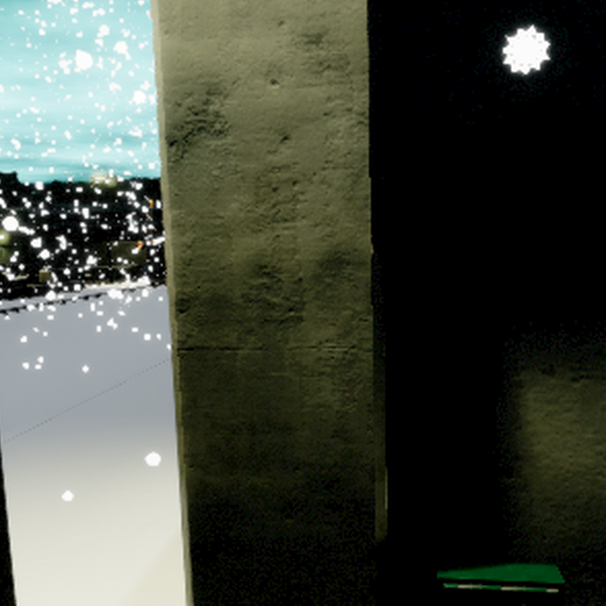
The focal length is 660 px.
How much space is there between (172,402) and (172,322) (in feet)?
32.0

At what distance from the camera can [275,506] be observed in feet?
10.0

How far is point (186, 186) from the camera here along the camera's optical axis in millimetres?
2983

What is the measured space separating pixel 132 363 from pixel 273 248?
16.6 meters

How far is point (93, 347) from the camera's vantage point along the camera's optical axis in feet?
73.1

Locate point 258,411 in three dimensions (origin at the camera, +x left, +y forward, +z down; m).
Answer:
(0.21, 3.03, 0.51)

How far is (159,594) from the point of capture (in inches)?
211

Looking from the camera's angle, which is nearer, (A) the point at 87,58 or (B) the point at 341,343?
(B) the point at 341,343

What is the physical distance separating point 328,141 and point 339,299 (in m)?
0.68

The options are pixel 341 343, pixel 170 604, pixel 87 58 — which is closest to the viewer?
pixel 341 343

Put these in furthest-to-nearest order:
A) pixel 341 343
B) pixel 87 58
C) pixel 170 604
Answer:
1. pixel 87 58
2. pixel 170 604
3. pixel 341 343

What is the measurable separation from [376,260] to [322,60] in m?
0.87

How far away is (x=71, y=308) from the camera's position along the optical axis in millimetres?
39339

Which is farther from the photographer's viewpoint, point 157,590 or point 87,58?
point 87,58

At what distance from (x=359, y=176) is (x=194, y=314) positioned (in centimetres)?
96

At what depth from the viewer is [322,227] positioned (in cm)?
292

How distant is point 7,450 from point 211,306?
806 cm

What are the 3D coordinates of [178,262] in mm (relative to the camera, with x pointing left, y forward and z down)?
(572, 3018, -176)

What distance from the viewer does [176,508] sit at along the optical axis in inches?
286

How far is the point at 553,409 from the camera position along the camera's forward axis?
10.0ft

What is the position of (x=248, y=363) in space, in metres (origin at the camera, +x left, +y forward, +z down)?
(0.25, 3.01, 0.29)

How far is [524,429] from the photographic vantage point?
308 cm
